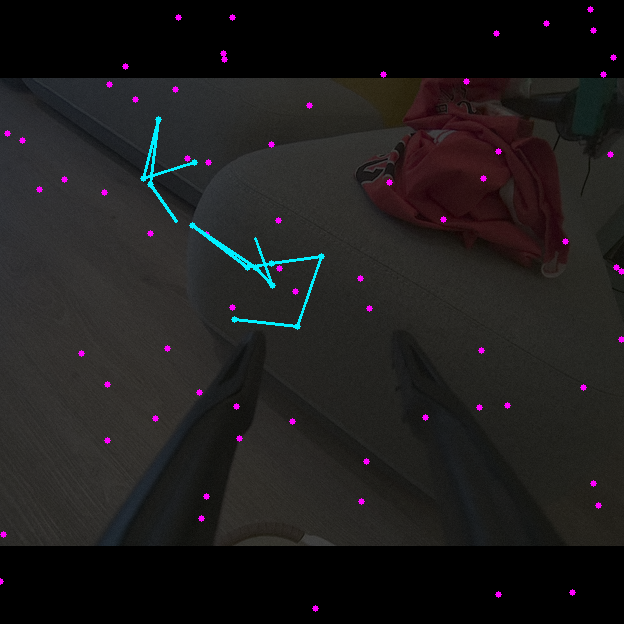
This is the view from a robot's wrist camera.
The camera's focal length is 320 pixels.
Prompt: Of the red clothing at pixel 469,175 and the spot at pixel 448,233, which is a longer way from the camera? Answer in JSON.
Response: {"value": "spot at pixel 448,233"}

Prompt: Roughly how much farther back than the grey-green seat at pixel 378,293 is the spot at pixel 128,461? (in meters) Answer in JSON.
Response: {"value_m": 0.132}

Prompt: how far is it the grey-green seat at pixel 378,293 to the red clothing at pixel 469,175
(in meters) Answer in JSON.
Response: {"value_m": 0.134}

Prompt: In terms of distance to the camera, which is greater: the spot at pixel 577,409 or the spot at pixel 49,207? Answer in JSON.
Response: {"value": "spot at pixel 49,207"}

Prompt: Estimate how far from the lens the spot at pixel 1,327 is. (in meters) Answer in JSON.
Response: {"value_m": 0.523}

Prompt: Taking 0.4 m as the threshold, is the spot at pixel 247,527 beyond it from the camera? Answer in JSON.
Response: {"value": false}

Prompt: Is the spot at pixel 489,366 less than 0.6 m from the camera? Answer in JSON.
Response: {"value": true}

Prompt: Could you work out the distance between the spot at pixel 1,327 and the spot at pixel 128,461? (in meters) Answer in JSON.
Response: {"value_m": 0.320}

